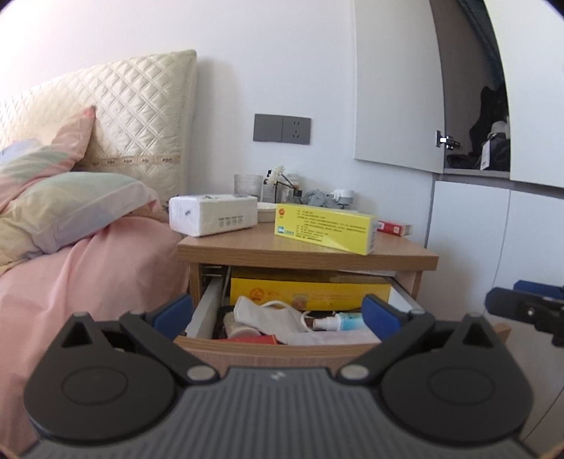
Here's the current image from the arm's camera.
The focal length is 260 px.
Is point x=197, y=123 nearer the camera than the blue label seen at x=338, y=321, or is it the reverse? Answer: It looks like the blue label seen at x=338, y=321 is nearer.
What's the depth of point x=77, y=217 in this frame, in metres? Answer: 0.323 metres from the camera.
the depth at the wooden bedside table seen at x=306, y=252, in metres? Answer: It's about 0.349 metres away.
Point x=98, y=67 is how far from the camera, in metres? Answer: Maybe 0.535 metres.
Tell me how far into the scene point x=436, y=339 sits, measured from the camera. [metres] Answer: It's 0.077 metres away.
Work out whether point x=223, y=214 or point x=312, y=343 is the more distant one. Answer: Point x=223, y=214 sits farther back.
